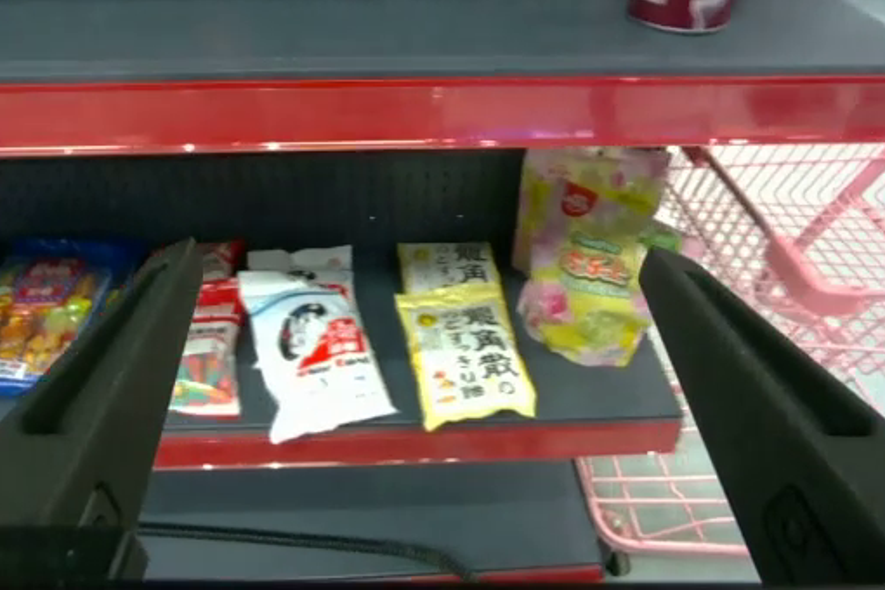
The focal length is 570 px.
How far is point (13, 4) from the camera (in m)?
0.40
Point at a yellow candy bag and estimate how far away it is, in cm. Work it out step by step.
Location: (471, 370)
Edge pixels: (413, 368), (514, 345)
Apparent span = √((514 − 413)² + (368 − 345)²) = 104 px
Actual span ≈ 11.9 cm
Distance from the camera = focal length × actual span ÷ apparent span = 570 × 11.9 ÷ 104 = 65.2 cm
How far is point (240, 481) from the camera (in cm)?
94.1
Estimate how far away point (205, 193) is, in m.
0.72
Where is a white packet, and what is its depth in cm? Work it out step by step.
Location: (316, 358)
Edge pixels: (296, 278), (333, 428)
Apparent span = √((333 − 296)² + (428 − 278)²) = 154 px
Actual span ≈ 17.5 cm
Distance from the camera = focal length × actual span ÷ apparent span = 570 × 17.5 ÷ 154 = 64.8 cm
